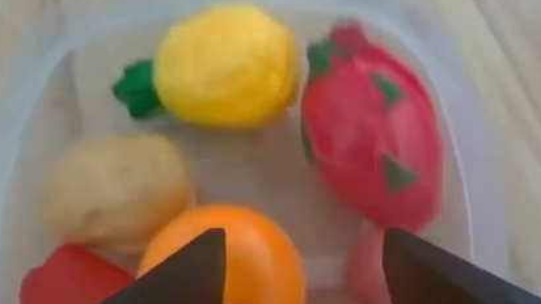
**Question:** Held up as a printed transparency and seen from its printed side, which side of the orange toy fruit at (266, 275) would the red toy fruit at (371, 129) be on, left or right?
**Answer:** right

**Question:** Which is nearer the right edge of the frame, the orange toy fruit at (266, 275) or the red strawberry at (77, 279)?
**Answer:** the orange toy fruit

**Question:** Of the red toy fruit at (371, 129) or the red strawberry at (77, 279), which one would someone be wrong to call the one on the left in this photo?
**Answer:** the red toy fruit

